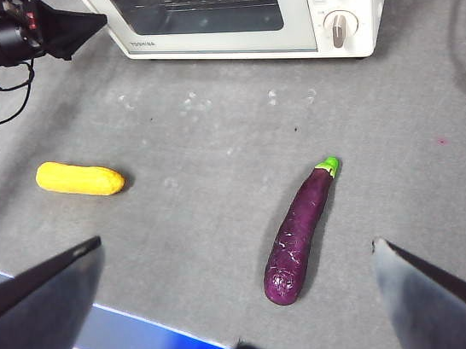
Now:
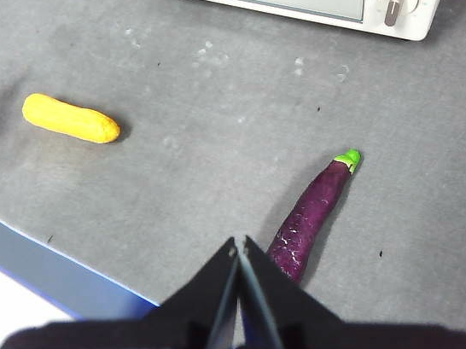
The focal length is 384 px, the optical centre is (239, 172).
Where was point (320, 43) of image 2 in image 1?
[287, 75]
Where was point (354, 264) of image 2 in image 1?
[351, 257]
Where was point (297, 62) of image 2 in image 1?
[270, 95]
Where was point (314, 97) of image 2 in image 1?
[290, 120]
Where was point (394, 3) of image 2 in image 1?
[337, 28]
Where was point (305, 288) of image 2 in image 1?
[311, 288]
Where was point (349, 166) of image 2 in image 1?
[329, 171]
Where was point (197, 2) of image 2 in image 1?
[177, 62]
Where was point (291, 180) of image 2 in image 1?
[282, 194]
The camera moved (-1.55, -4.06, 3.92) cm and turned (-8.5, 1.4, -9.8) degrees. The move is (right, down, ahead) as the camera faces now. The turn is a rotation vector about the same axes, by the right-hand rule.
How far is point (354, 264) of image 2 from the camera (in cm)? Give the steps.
Same point in image 1: (351, 257)
Lens distortion: small
Without the rotation = (351, 257) rotated by (8.5, -1.4, 9.8) degrees = (328, 215)
Shift in y = 215 - 264 = -49 px
Pixels from centre = 215 - 172 = 43 px
Depth = (focal length * move down - pixels from centre * move ahead) / shift = (384 * (-4.06) - 43 * 3.92) / (-49) = (-1559.04 - 168.56) / (-49) = -1727.6 / (-49) = 35.3 cm
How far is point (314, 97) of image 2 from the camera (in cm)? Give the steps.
Same point in image 1: (290, 120)
Lens distortion: small
Without the rotation = (290, 120) rotated by (8.5, -1.4, 9.8) degrees = (295, 70)
Shift in y = 70 - 97 = -27 px
Pixels from centre = 70 - 172 = -102 px
Depth = (focal length * move down - pixels from centre * move ahead) / shift = (384 * (-4.06) - (-102) * 3.92) / (-27) = (-1559.04 - (-399.84)) / (-27) = -1159.2 / (-27) = 42.9 cm
